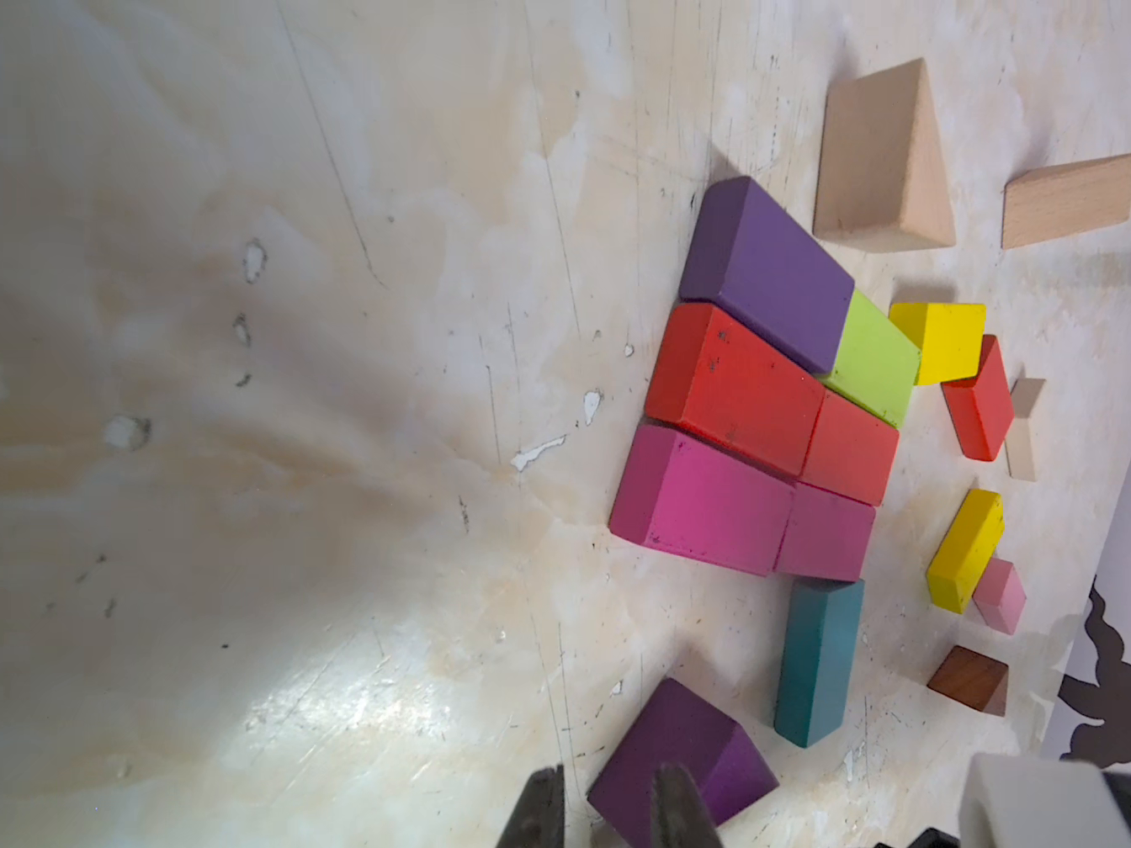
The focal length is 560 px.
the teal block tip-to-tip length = 63 millimetres
